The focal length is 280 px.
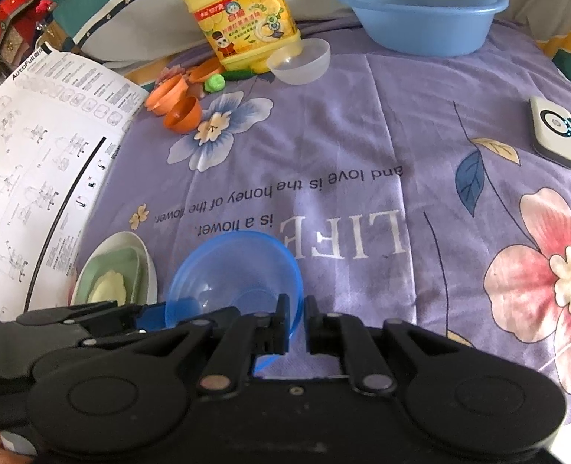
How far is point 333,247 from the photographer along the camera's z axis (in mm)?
217

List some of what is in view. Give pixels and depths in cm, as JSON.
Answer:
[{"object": "yellow bottle", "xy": [244, 27], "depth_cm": 35.2}]

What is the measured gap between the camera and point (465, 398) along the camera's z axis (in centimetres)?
4.2

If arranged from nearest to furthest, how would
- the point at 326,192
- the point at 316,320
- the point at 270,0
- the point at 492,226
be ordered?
the point at 316,320 → the point at 492,226 → the point at 326,192 → the point at 270,0

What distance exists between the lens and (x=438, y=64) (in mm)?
280

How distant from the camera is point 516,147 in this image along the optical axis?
189mm

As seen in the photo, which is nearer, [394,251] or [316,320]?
[316,320]

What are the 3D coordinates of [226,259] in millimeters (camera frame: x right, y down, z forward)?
(-39, 18, 180)

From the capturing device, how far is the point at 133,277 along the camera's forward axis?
268 millimetres

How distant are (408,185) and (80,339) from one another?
25.9 centimetres

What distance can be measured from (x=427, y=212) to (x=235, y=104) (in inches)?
12.62

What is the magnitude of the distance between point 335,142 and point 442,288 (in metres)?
0.178

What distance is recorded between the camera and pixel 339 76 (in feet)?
1.086

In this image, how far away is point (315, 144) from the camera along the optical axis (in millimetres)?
280

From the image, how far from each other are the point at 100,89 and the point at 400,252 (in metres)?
0.766

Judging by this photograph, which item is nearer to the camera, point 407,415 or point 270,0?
point 407,415

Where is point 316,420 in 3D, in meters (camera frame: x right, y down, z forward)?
(0.006, 0.037, 0.044)

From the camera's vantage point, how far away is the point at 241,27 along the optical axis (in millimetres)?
353
